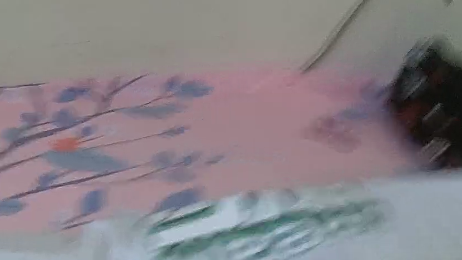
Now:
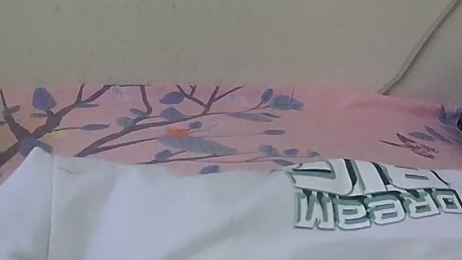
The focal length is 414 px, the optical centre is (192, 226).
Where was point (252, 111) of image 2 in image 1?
[155, 103]
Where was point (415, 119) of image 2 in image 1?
[337, 100]
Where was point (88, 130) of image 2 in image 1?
out of view
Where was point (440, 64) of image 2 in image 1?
[369, 36]
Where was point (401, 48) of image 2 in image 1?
[324, 22]
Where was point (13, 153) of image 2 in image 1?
out of view
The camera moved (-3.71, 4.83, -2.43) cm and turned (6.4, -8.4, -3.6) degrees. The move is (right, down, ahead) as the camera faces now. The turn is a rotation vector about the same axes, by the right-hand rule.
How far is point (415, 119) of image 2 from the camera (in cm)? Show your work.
Match in image 1: (337, 100)
Lens distortion: too large to triangulate
Depth by eye ≈ 48.5 cm
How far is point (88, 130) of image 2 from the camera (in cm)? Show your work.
Match in image 1: out of view, so can't triangulate
Depth by eye ≈ 34.8 cm
